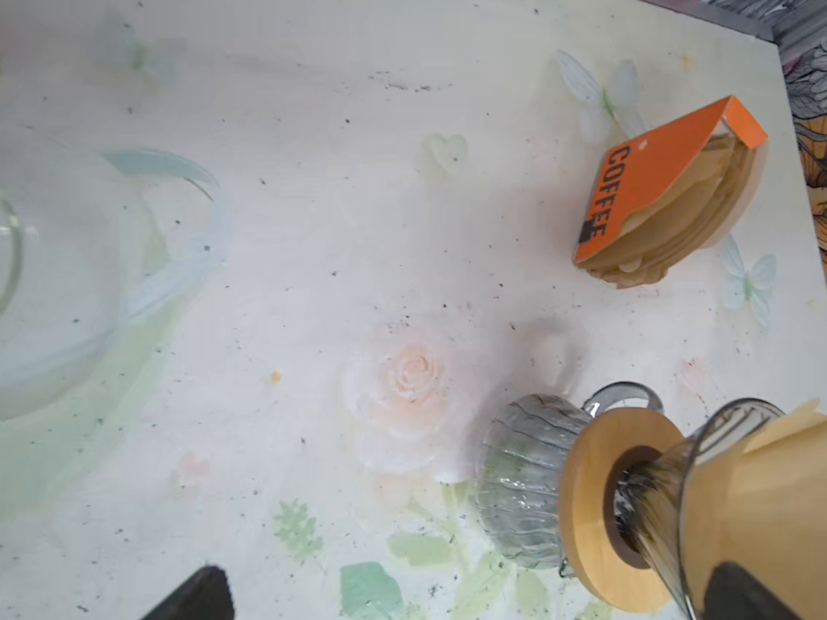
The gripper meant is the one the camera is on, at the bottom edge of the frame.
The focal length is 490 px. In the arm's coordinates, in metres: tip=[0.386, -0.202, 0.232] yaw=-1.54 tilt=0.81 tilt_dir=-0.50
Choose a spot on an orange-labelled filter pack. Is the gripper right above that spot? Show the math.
Orange-labelled filter pack: at (658, 201)
Where the gripper would land: (287, 486)
Gap right in the image ≈ 0.237 m
Gap up in the image ≈ 0.184 m
Image right, in the arm's axes = (cos(yaw), sin(yaw)) = (cos(-1.54), sin(-1.54)) = (0.031, -1.000)
Image up, in the arm's axes = (-sin(yaw), cos(yaw)) = (1.000, 0.031)
Move = gap right * image right + gap up * image up = 0.237 * (0.031, -1.000) + 0.184 * (1.000, 0.031) = (0.191, -0.231) m
Goal = tip + move = (0.386, -0.202) + (0.191, -0.231) = (0.577, -0.433) m
Distance to move = sqrt(0.191^2 + (-0.231)^2) = 0.300 m
Lined up (within 0.02 m)? 0.300 >= 0.02, so no
